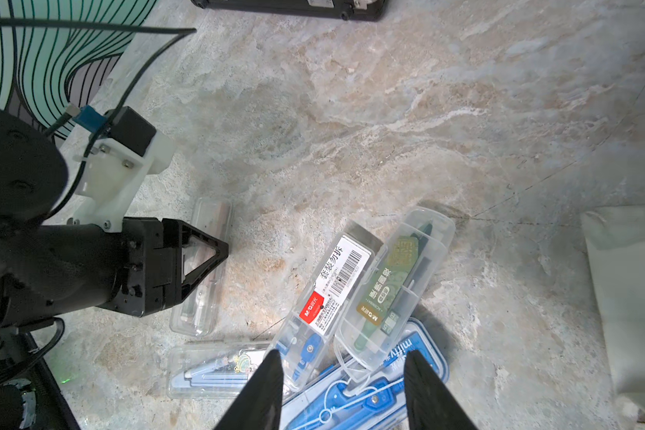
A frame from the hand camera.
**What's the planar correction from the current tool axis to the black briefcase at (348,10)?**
Right: 1.0 cm, up: 15.2 cm

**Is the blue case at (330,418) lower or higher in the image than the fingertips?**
Lower

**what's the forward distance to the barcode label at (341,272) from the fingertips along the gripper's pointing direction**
12.2 cm

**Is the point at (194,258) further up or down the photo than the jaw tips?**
Up

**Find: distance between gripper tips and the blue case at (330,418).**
14.5 cm

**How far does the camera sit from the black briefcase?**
28.8 cm

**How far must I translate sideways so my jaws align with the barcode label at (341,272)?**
Right: 0.2 cm

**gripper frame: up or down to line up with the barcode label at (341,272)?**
Down

